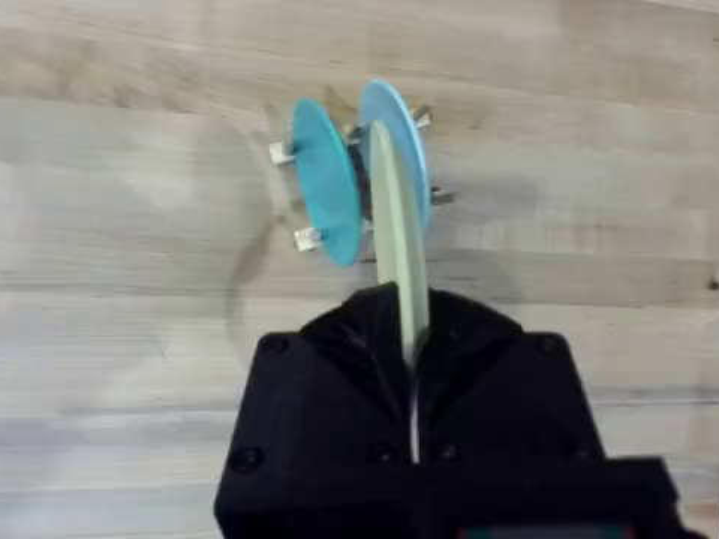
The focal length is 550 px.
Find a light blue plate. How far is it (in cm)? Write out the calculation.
Position in the image: (322, 163)
Edge pixels: (300, 101), (354, 261)
Size in the image = sqrt((354 - 300)**2 + (261 - 101)**2) = 169 px
True size ~ 11.0 cm
Distance from the camera = focal length * true size / size in the image = 550 * 11.0 / 169 = 35.8 cm
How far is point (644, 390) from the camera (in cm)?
50.7
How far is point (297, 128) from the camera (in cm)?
38.0
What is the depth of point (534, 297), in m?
0.477
